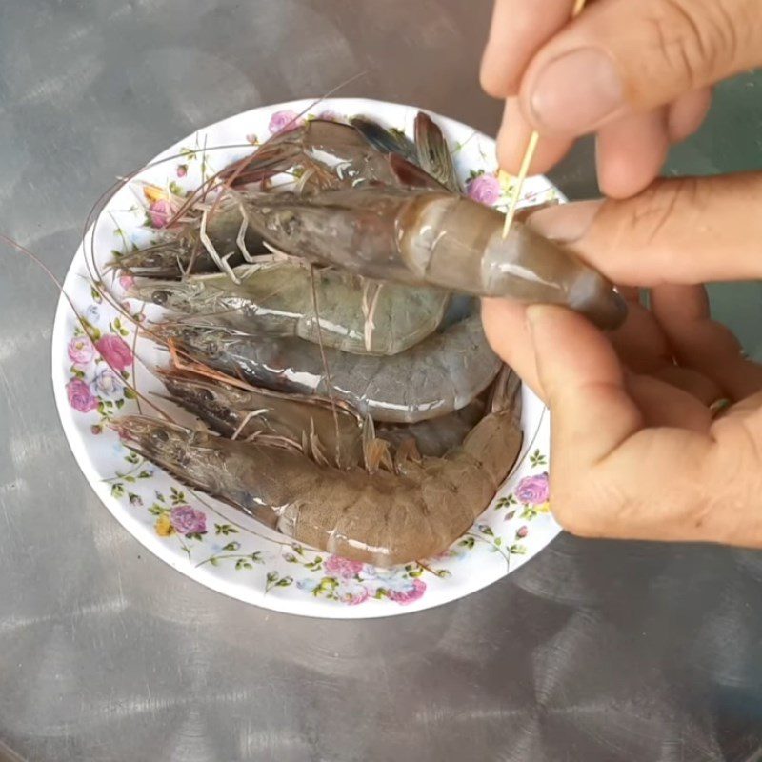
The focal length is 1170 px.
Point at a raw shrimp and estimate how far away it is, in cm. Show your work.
Position in the image: (345, 495)
Endpoints: (125, 444), (496, 490)
Apparent size = √((496 - 125)² + (490 - 444)²) = 374 px
Physical size ≈ 12.1 cm
Depth = focal length · physical size / apparent size = 1170 · 12.1 / 374 = 37.9 cm
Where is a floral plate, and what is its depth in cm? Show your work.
Position in the image: (205, 517)
Endpoints: (113, 197), (414, 609)
Apparent size = √((414 - 113)² + (609 - 197)²) = 510 px
Physical size ≈ 15.5 cm
Depth = focal length · physical size / apparent size = 1170 · 15.5 / 510 = 35.6 cm
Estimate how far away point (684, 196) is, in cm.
28.6
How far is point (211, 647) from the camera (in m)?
0.397
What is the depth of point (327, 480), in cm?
39.1
